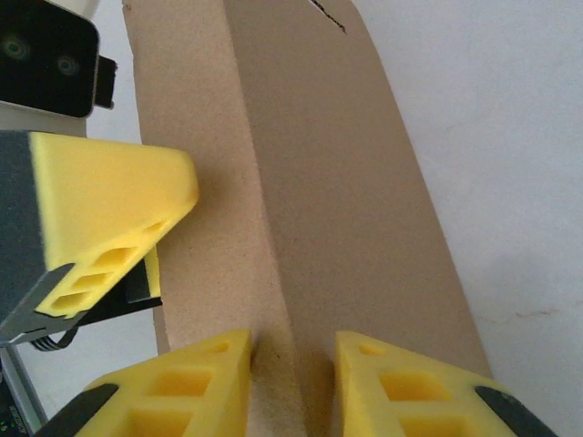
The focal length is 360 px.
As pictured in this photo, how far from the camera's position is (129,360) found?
34.7 centimetres

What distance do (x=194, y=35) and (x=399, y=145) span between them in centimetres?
13.7

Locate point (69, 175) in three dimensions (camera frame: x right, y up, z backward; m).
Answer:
(-0.051, 0.010, -0.082)

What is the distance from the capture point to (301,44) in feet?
0.50

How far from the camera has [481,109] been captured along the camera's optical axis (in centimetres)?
21.5

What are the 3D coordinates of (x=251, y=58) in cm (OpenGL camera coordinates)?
(-1.3, 5.3, -11.8)

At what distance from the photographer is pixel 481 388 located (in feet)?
0.21

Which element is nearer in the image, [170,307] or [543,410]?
[170,307]

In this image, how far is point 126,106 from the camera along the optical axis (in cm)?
40.8

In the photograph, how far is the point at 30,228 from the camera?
8.0cm

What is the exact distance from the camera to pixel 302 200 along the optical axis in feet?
0.37

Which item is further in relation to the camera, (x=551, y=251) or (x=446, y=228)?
(x=446, y=228)

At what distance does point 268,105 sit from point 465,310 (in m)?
0.16

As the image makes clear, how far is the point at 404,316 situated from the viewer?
0.447 feet

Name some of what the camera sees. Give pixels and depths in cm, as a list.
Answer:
- creased cardboard ridge (338, 182): 13.3 cm

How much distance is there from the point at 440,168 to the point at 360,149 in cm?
8.7

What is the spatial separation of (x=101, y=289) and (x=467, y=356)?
16.5 centimetres

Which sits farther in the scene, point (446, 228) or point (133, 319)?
point (133, 319)
